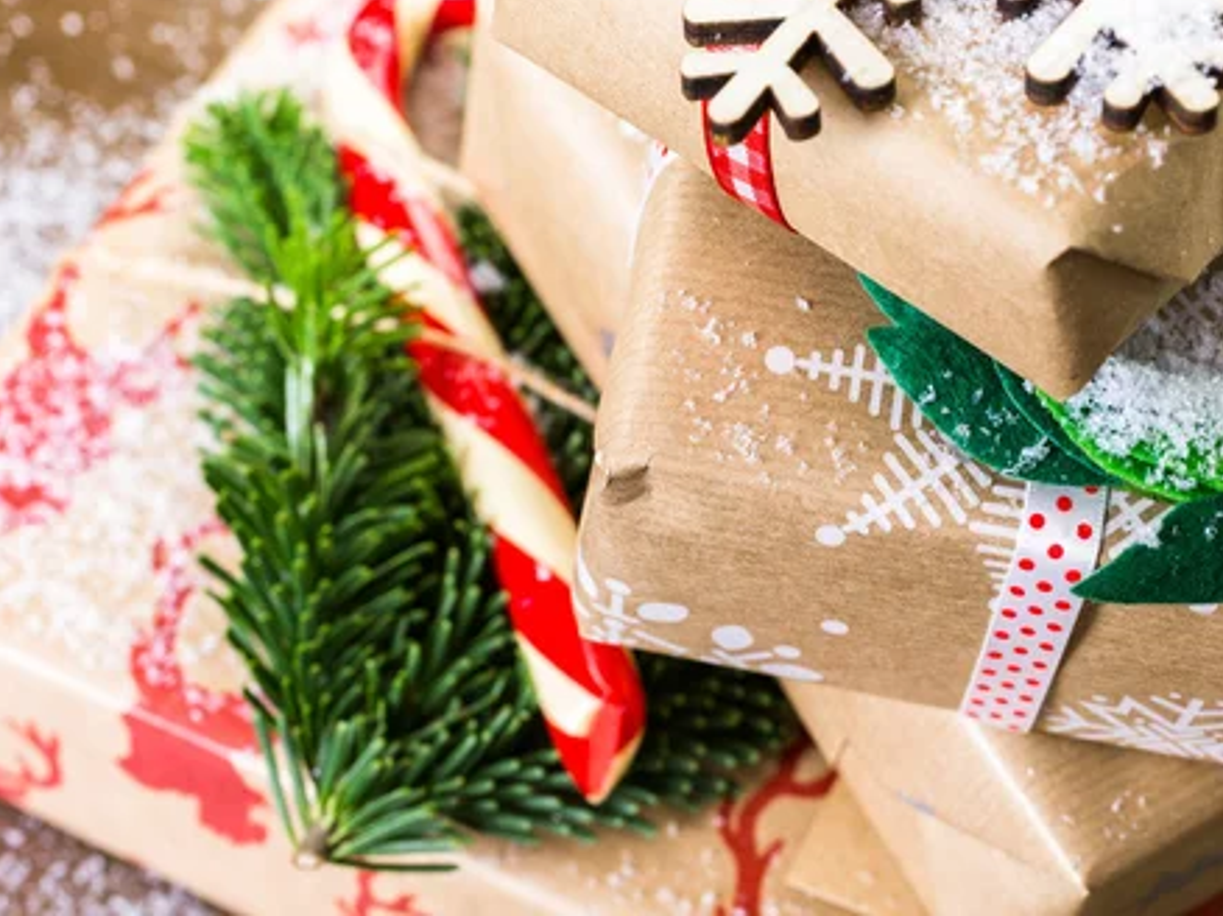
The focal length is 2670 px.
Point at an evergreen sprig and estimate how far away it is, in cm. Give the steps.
Location: (389, 548)
Edges: (205, 118), (517, 839)
Apparent span = sqrt((517 - 205)**2 + (839 - 118)**2) = 786 px
Physical span ~ 12.4 cm
Distance from the camera = focal length * physical span / apparent span = 2670 * 12.4 / 786 = 42.1 cm
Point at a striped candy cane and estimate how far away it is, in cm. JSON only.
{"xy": [473, 367], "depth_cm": 43.9}
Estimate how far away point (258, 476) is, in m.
0.413
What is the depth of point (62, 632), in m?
0.434
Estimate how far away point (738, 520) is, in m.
0.346
